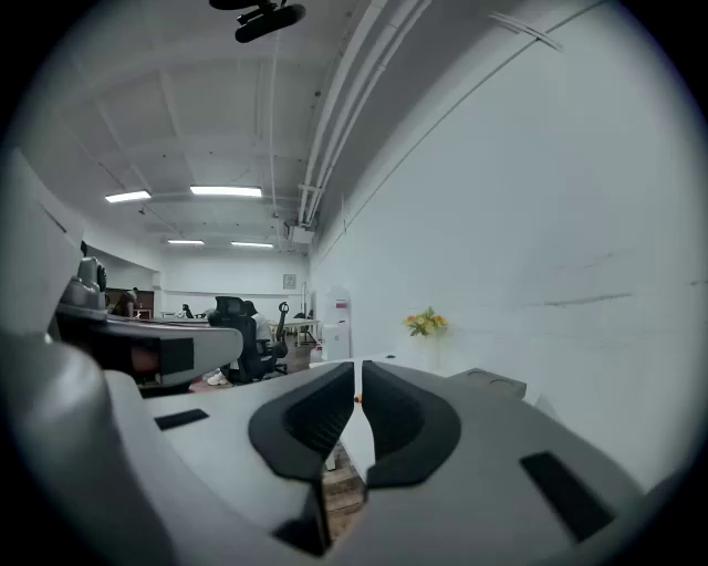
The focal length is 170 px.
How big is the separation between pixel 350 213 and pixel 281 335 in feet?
6.725

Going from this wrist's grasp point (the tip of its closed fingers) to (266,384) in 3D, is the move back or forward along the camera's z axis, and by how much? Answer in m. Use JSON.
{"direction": "back", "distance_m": 0.035}

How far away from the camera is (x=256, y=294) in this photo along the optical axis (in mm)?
4943

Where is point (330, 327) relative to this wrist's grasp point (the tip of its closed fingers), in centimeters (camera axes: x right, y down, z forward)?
(-32.0, 48.7, 180.3)

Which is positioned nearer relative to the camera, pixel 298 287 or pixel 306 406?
pixel 306 406

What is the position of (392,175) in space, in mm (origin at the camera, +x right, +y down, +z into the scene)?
(276, -866, 1207)

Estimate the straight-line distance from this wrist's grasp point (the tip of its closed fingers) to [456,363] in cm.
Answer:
80.2

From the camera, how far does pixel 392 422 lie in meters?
0.073

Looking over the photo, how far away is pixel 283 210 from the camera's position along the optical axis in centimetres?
361.7

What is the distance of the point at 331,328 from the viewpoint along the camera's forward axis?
191.1 centimetres

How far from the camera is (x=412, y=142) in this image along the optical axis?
0.951 meters

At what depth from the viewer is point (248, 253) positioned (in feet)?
16.328

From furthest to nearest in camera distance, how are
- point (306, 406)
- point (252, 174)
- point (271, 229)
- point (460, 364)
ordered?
point (271, 229)
point (252, 174)
point (460, 364)
point (306, 406)

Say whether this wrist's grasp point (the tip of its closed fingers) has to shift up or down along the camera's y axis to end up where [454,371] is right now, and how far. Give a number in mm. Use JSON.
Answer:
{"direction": "down", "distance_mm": 373}

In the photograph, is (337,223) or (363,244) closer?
(363,244)

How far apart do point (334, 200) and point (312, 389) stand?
3152mm

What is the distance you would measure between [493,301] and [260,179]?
386.3cm

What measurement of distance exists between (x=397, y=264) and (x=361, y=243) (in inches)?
27.67

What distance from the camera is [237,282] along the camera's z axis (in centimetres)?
478.0

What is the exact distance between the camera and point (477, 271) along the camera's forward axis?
0.611 meters

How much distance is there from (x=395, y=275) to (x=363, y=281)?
0.552 metres

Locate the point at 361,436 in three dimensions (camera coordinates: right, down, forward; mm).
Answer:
(8, 412, 352)

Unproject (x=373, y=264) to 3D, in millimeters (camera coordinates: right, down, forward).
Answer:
(138, -155, 1494)

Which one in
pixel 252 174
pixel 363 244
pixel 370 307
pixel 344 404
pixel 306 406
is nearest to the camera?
pixel 306 406

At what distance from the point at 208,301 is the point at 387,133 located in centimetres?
647.9

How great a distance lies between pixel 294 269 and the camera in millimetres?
5282

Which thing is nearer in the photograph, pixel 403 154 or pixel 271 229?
pixel 403 154
